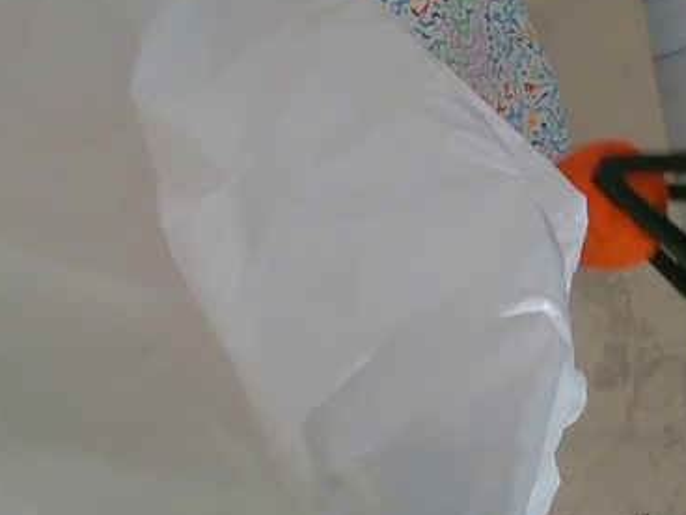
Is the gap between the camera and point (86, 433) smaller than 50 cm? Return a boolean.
True
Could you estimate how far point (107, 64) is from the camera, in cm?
30.3
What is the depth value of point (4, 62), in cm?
28.2
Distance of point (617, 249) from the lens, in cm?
34.4
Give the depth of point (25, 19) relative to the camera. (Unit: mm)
288
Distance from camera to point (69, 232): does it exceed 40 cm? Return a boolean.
False
